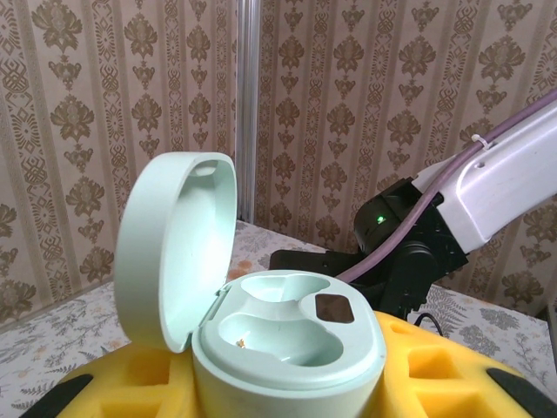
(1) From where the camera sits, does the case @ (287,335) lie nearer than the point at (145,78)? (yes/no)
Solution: Yes
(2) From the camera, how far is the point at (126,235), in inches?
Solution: About 2.4 inches.
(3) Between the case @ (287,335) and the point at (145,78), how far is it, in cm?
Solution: Around 68.2 centimeters, point to point.
